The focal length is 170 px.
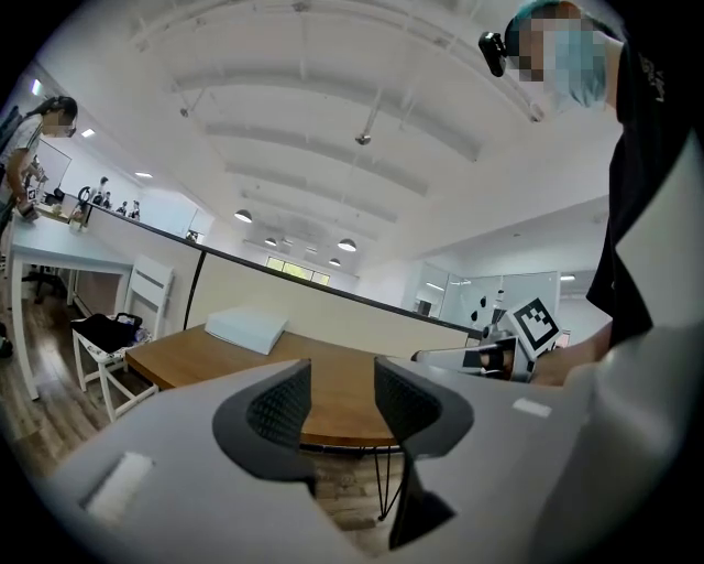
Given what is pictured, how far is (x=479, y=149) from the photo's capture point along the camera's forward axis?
1.839m

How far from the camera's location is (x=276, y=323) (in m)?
0.677

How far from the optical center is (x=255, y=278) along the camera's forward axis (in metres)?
0.783

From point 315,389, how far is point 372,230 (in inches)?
215.75

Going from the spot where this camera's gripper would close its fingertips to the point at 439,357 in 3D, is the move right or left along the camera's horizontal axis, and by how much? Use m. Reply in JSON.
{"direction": "right", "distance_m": 0.098}

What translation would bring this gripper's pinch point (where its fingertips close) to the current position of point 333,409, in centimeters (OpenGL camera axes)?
(-4.2, -25.7, -22.0)

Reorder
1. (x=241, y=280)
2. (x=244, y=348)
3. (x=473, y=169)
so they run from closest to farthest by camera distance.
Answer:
(x=244, y=348), (x=241, y=280), (x=473, y=169)

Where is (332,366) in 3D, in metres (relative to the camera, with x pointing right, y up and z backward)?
(-0.057, -0.332, -0.573)

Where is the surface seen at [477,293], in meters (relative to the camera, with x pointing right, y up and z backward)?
(3.155, -0.394, -3.425)

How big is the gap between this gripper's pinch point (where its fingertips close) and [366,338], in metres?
0.827

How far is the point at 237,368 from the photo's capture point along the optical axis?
13.78 inches

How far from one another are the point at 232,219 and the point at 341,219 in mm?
3649

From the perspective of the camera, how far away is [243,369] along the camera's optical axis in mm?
360

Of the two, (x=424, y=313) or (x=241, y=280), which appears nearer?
(x=241, y=280)

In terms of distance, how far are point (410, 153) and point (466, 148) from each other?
3.248 ft

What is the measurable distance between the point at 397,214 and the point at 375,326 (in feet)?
13.711

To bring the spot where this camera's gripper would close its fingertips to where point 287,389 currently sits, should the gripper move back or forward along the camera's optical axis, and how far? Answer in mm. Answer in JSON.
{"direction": "back", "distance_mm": 30}

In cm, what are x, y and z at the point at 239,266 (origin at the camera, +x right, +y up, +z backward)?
(-56.3, 5.9, -76.8)

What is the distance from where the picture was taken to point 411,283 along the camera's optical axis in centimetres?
382.8

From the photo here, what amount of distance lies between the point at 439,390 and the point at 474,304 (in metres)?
4.574

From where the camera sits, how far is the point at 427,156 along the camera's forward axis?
2.454 meters

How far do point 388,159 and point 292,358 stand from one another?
142.07 inches

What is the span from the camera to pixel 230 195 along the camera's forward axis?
4.400 metres

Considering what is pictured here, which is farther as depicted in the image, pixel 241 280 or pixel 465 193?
pixel 465 193

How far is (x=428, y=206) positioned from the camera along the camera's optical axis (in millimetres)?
3317

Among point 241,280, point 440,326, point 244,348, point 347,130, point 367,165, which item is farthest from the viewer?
point 367,165

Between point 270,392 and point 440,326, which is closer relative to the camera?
point 270,392
